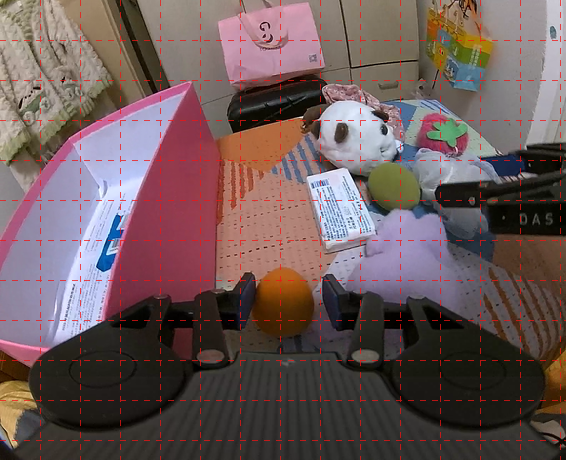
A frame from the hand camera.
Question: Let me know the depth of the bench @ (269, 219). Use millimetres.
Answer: 247

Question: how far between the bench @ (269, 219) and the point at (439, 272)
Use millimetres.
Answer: 156

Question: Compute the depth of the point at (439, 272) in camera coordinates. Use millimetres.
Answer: 143

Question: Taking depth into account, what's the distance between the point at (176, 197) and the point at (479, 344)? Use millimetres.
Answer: 184

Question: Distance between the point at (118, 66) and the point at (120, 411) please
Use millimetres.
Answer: 1242

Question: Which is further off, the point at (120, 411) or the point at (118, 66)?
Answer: point at (118, 66)

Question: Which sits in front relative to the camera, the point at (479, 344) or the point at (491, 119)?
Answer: point at (479, 344)

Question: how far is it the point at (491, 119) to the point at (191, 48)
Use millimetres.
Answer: 1066

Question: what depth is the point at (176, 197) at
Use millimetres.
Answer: 173

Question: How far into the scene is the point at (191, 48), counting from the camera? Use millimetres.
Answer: 769

